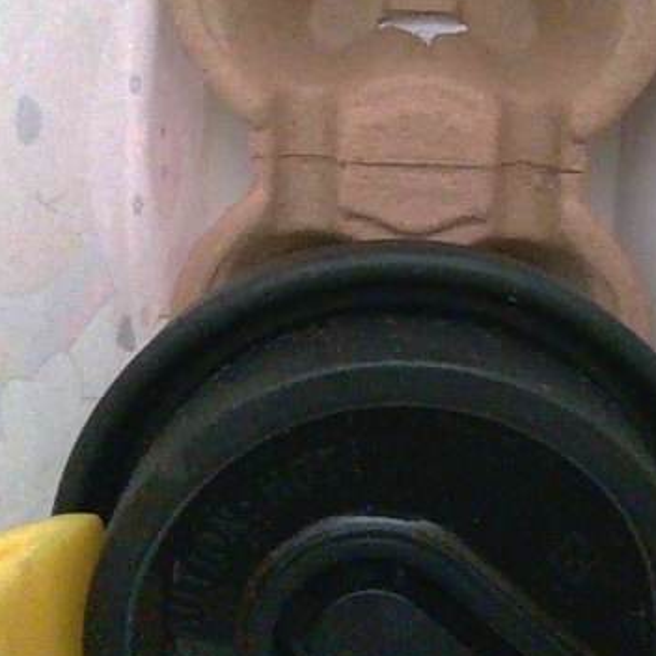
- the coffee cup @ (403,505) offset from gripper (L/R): Left 0.2cm.
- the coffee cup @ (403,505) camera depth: 9.4cm.
